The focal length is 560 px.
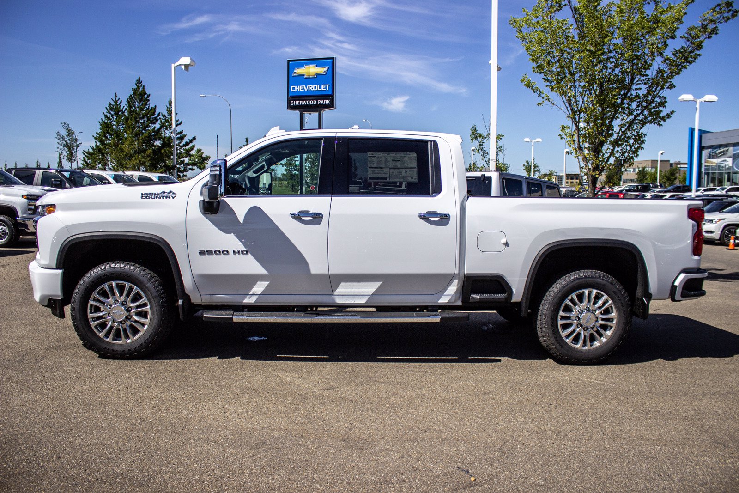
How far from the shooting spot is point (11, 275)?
32.6ft

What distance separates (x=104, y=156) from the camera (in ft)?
243

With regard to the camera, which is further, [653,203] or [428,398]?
[653,203]

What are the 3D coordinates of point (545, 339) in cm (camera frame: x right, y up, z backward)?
(161, -85, -513)

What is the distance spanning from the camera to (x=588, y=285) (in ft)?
16.8

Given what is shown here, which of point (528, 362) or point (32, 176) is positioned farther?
point (32, 176)

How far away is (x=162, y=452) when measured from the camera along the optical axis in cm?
341

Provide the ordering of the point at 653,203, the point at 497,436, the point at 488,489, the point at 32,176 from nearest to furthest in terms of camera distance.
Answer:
the point at 488,489
the point at 497,436
the point at 653,203
the point at 32,176

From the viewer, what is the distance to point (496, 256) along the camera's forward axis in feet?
16.6

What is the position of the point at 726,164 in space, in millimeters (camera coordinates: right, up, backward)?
(32745, 7545, -51594)

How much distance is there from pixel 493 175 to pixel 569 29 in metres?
3.16

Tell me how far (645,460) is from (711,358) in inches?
108

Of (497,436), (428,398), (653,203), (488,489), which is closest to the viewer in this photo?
(488,489)

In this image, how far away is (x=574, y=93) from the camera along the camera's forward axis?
1028 cm

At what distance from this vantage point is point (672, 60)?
9797 millimetres

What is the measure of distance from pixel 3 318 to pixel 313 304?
4.24 metres

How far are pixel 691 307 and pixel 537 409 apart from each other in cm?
533

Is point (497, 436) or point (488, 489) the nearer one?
point (488, 489)

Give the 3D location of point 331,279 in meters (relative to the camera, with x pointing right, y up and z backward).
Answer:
(-0.34, -0.30, -5.06)

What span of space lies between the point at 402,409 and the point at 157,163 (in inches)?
2691

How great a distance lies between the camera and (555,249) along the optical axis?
16.7ft

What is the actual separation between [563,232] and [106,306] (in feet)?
13.7

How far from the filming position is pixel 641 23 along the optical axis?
944 cm
